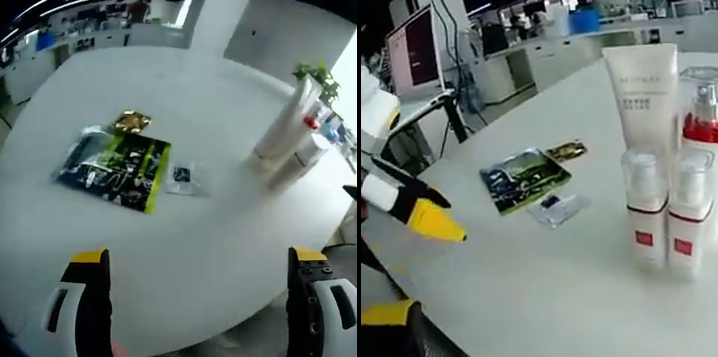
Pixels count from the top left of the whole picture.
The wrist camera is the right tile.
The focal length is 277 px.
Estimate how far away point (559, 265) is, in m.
0.274
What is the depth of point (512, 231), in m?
0.335
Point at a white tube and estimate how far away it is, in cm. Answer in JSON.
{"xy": [639, 95], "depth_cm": 20.7}
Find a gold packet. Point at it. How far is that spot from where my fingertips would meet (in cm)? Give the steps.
Where the fingertips would meet: at (599, 290), depth ≈ 12.8 cm
Gold packet: at (566, 150), depth ≈ 48.1 cm
Ahead = object depth − fingertip depth = 48.1 − 12.8 = 35.3 cm
Right of the fingertips ≈ -2.9 cm
Down from the fingertips ≈ -10.4 cm
Distance = √(ahead² + right² + down²) = √(35.3² + (-2.9)² + (-10.4)²) = 36.9 cm
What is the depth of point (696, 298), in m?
0.204
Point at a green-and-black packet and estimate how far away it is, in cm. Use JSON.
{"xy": [524, 180], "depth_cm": 42.5}
